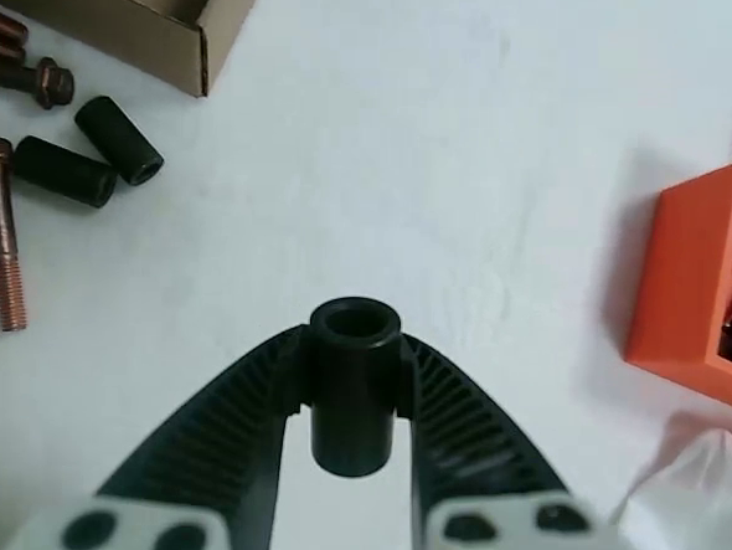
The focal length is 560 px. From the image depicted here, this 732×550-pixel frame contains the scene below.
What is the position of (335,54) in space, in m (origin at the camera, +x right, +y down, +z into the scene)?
(-0.015, -0.107, 0.271)

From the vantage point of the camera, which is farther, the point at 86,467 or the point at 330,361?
the point at 86,467

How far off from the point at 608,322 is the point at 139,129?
0.788ft

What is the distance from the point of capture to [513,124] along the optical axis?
288mm

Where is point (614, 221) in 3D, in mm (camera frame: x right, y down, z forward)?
(131, -28, 294)

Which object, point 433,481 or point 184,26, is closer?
point 433,481

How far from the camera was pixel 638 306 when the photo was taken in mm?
287

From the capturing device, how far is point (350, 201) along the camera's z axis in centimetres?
26.1

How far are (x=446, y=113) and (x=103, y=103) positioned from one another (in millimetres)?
156

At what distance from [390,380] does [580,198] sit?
208mm

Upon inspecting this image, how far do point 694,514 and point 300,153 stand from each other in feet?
0.825

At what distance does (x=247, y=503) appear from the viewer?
82mm

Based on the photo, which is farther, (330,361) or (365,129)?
(365,129)

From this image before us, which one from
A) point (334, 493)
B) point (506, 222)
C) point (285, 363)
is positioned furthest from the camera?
point (506, 222)

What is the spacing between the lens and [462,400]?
0.105 meters

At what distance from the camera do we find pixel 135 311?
231 millimetres

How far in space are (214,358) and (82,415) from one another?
5.3 cm

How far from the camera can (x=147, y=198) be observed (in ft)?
0.785

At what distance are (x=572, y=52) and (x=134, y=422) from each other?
28.4 centimetres

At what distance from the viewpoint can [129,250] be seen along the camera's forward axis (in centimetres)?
23.4

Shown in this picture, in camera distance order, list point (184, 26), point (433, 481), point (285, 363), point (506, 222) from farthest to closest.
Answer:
1. point (506, 222)
2. point (184, 26)
3. point (285, 363)
4. point (433, 481)

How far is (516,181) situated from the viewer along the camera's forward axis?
0.284 m

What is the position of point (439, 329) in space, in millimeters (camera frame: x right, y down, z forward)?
(35, 26, 261)
